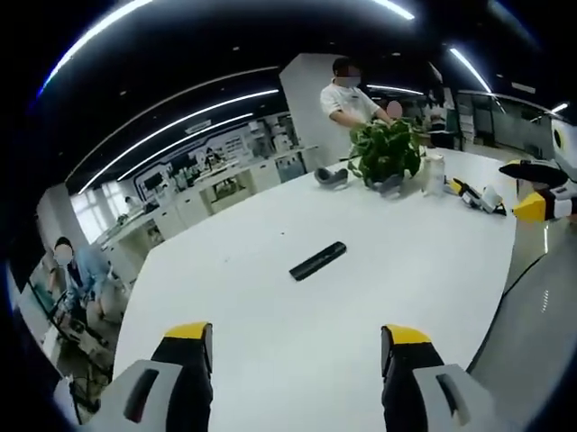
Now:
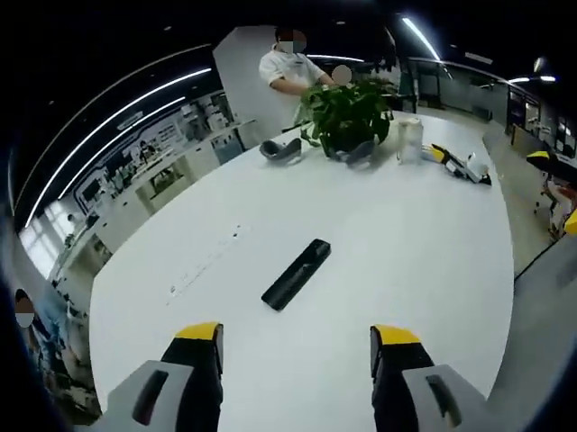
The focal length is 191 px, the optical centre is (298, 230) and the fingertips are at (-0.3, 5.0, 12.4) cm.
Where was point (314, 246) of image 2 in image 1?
[335, 245]
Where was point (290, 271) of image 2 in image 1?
[314, 259]
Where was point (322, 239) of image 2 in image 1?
[342, 242]
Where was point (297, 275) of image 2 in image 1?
[317, 262]
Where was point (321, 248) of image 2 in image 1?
[339, 248]
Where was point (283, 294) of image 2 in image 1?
[305, 271]
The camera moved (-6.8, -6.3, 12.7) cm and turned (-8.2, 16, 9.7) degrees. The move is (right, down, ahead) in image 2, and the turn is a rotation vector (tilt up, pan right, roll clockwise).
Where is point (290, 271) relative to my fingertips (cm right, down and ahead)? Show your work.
In image 1: (314, 259)
Lens distortion: small
With the camera's turn undone = (314, 259) rotated by (8.2, -16, -9.7) degrees = (263, 233)
Parallax in y = 233 − 271 = -38 px
Pixels from centre = 233 − 230 = 3 px
Depth = (focal length × move down − pixels from centre × move ahead) ÷ parallax = (191 × (-6.3) − 3 × 12.7) ÷ (-38) = (-1203.3 − 38.1) ÷ (-38) = -1241.4 ÷ (-38) = 32.7 cm
Right of the camera = (x − centre x) × depth ÷ focal length = (290 − 298) × 32.7 ÷ 191 = -1.4 cm
Down from the camera = (y − centre y) × depth ÷ focal length = (271 − 230) × 32.7 ÷ 191 = 7.0 cm
From the fingertips = (right, down, depth) − fingertips = (-1.4, 7.0, 32.7) − (-0.3, 5.0, 12.4) = (-1.1, 2.0, 20.3) cm
Between the fingers? no
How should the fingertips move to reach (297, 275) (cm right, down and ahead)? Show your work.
In image 1: (317, 262)
Lens distortion: small
With the camera's turn undone = (317, 262) rotated by (8.2, -16, -9.7) degrees = (266, 235)
Parallax in y = 235 − 275 = -40 px
Pixels from centre = 235 − 230 = 5 px
Depth = (focal length × move down − pixels from centre × move ahead) ÷ parallax = (191 × (-6.3) − 5 × 12.7) ÷ (-40) = (-1203.3 − 63.5) ÷ (-40) = -1266.8 ÷ (-40) = 31.7 cm
Right of the camera ≈ -0.2 cm
Down from the camera ≈ 7.6 cm
From the fingertips = (right, down, depth) − fingertips = (-0.2, 7.6, 31.7) − (-0.3, 5.0, 12.4) = (0.1, 2.6, 19.3) cm
Between the fingers? no
